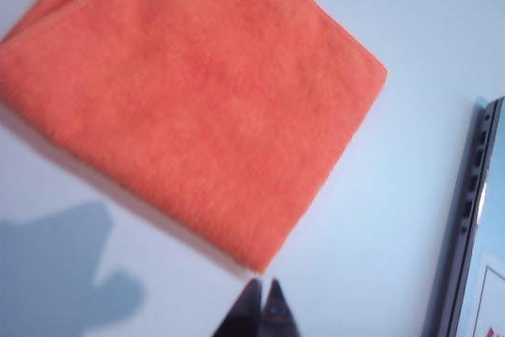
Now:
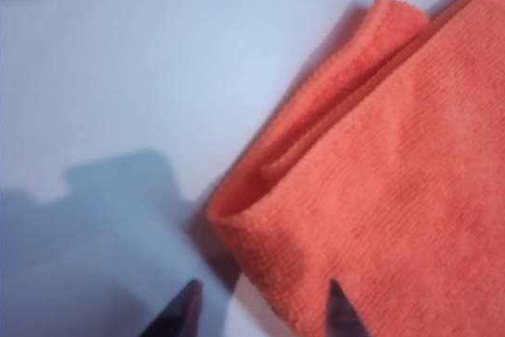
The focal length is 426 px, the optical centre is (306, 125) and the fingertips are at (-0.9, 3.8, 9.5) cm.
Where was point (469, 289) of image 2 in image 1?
[221, 117]
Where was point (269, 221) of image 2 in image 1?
[11, 60]
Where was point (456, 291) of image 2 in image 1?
[208, 118]
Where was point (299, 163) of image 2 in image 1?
[35, 26]
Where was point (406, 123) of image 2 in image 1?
[142, 6]
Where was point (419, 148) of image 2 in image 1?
[157, 22]
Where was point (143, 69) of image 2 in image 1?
out of view
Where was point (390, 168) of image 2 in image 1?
[132, 36]
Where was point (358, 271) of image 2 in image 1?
[111, 104]
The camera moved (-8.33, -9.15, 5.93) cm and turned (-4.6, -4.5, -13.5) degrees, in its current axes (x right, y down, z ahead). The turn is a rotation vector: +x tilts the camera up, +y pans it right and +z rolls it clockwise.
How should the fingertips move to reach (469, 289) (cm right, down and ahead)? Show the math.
In image 1: (221, 117)
Lens distortion: small
Corrected for the turn = (221, 117) rotated by (4.6, 4.5, 13.5) degrees = (263, 68)
Parallax in y = 68 − 289 = -221 px
Pixels from centre = 68 − 125 = -57 px
Depth = (focal length × move down − pixels from centre × move ahead) ÷ parallax = (426 × (-9.15) − (-57) × 5.93) ÷ (-221) = (-3897.9 − (-338.01)) ÷ (-221) = -3559.89 ÷ (-221) = 16.1 cm
Right of the camera = (x − centre x) × depth ÷ focal length = (469 − 306) × 16.1 ÷ 426 = 6.2 cm
Down from the camera = (y − centre y) × depth ÷ focal length = (289 − 125) × 16.1 ÷ 426 = 6.2 cm
From the fingertips = (right, down, depth) − fingertips = (6.2, 6.2, 16.1) − (-0.9, 3.8, 9.5) = (7.1, 2.4, 6.6) cm
Would closing now pinch that exact spot? no
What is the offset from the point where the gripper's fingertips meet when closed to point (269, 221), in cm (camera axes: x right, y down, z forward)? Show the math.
In image 1: (11, 60)
Lens distortion: small
Corrected for the turn = (11, 60) rotated by (4.6, 4.5, 13.5) degrees = (78, -33)
Parallax in y = -33 − 221 = -254 px
Pixels from centre = -33 − 125 = -158 px
Depth = (focal length × move down − pixels from centre × move ahead) ÷ parallax = (426 × (-9.15) − (-158) × 5.93) ÷ (-254) = (-3897.9 − (-936.94)) ÷ (-254) = -2960.96 ÷ (-254) = 11.7 cm
Right of the camera = (x − centre x) × depth ÷ focal length = (269 − 306) × 11.7 ÷ 426 = -1.0 cm
Down from the camera = (y − centre y) × depth ÷ focal length = (221 − 125) × 11.7 ÷ 426 = 2.6 cm
From the fingertips = (right, down, depth) − fingertips = (-1.0, 2.6, 11.7) − (-0.9, 3.8, 9.5) = (-0.1, -1.2, 2.2) cm
Would closing now pinch that exact spot? no
